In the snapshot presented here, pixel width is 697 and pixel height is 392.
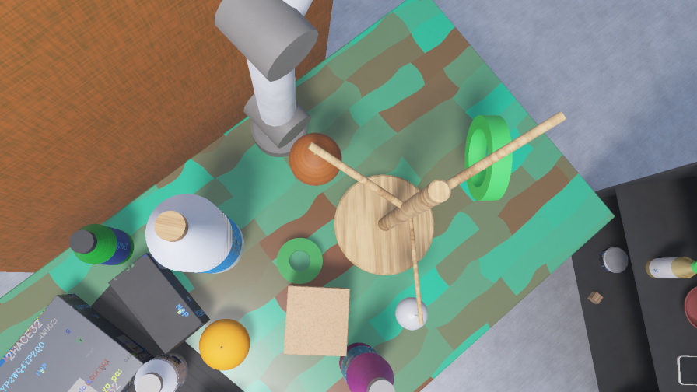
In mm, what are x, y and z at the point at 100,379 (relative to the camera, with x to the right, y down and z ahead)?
(-336, 250, 743)

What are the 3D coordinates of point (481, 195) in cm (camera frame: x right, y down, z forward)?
(16.9, -0.1, 69.9)

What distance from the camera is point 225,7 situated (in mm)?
489

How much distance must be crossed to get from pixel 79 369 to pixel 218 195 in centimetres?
30.9

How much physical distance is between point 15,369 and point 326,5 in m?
0.997

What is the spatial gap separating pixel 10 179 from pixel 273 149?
52.9 centimetres

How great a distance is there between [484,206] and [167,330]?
20.45 inches

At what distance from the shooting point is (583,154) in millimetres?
1855

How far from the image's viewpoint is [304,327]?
752 mm

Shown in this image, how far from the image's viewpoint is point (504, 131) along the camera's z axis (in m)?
0.667

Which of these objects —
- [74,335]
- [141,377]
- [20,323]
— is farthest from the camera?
[20,323]

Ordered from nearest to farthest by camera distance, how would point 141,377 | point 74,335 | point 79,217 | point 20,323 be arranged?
point 141,377, point 74,335, point 20,323, point 79,217

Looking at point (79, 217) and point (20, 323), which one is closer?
point (20, 323)

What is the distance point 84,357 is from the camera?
74.5cm

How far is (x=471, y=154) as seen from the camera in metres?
0.749

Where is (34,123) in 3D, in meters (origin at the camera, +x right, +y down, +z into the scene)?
(-0.517, -0.120, 0.901)

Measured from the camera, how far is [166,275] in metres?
0.778

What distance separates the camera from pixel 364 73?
910mm

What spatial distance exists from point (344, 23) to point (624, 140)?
103.7cm

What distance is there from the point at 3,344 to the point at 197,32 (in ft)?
1.985

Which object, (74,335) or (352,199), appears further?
(352,199)

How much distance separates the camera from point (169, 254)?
1.912ft
